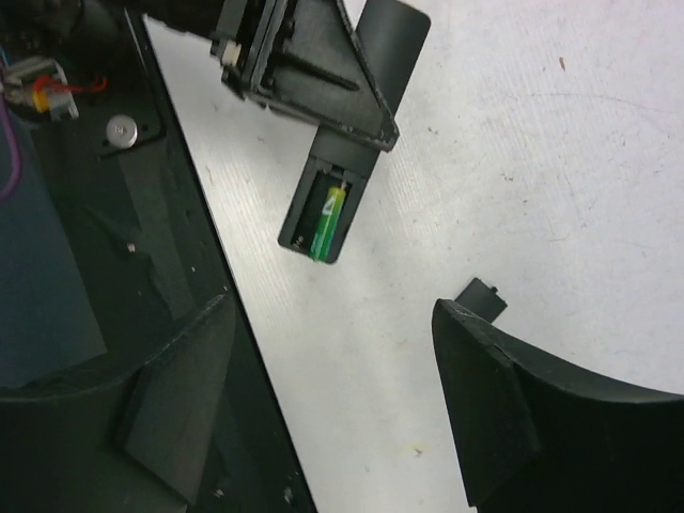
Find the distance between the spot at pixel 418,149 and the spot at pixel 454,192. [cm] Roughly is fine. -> Close to 5 cm.
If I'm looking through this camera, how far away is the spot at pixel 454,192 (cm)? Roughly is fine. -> Its depth is about 38 cm.
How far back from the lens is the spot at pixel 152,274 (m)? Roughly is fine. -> It's roughly 0.39 m from the lens.
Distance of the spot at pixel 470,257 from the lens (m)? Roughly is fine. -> The spot at pixel 470,257 sits about 0.38 m away.
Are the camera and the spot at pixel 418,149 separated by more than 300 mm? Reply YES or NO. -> YES
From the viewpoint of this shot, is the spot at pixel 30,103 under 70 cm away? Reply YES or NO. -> YES
